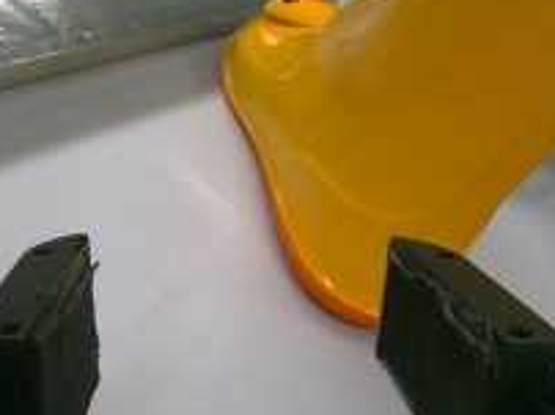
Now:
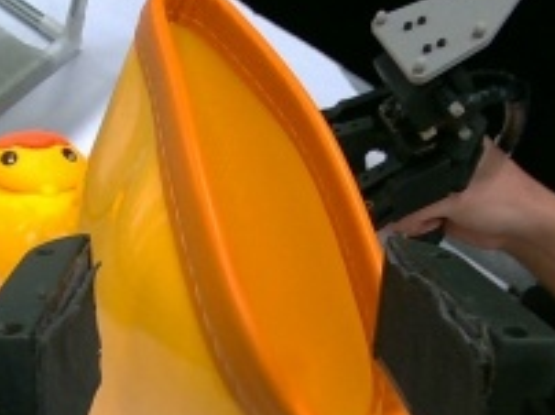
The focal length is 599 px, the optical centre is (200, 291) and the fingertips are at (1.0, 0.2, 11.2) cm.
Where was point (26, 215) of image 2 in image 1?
[295, 45]
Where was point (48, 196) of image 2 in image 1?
[318, 30]
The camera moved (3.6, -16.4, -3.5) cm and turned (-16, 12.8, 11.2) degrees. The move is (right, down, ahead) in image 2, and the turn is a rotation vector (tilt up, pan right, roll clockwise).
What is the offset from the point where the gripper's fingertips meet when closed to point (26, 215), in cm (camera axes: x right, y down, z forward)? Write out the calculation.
In image 1: (295, 45)
Lens distortion: small
Corrected for the turn = (295, 45) rotated by (16, -12.8, -11.2) degrees = (88, -185)
Parallax in y = -185 - 215 = -400 px
Pixels from centre = -185 - 291 = -476 px
Depth = (focal length × move down - pixels from centre × move ahead) / parallax = (599 × (-16.4) - (-476) × (-3.5)) / (-400) = (-9823.6 - 1666) / (-400) = -11489.6 / (-400) = 28.7 cm
Right of the camera = (x - centre x) × depth / focal length = (26 - 200) × 28.7 / 599 = -8.3 cm
Down from the camera = (y - centre y) × depth / focal length = (215 - 291) × 28.7 / 599 = -3.6 cm
Offset = (right, down, depth) - fingertips = (-8.3, -3.6, 28.7) - (1.0, 0.2, 11.2) = (-9.3, -3.8, 17.5) cm
Would the fingertips close on that exact spot? no
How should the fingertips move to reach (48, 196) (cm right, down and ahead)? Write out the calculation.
In image 1: (318, 30)
Lens distortion: small
Corrected for the turn = (318, 30) rotated by (16, -12.8, -11.2) degrees = (111, -207)
Parallax in y = -207 - 196 = -403 px
Pixels from centre = -207 - 291 = -498 px
Depth = (focal length × move down - pixels from centre × move ahead) / parallax = (599 × (-16.4) - (-498) × (-3.5)) / (-403) = (-9823.6 - 1743) / (-403) = -11566.6 / (-403) = 28.7 cm
Right of the camera = (x - centre x) × depth / focal length = (48 - 200) × 28.7 / 599 = -7.3 cm
Down from the camera = (y - centre y) × depth / focal length = (196 - 291) × 28.7 / 599 = -4.6 cm
Offset = (right, down, depth) - fingertips = (-7.3, -4.6, 28.7) - (1.0, 0.2, 11.2) = (-8.3, -4.8, 17.5) cm
Would the fingertips close on that exact spot? no
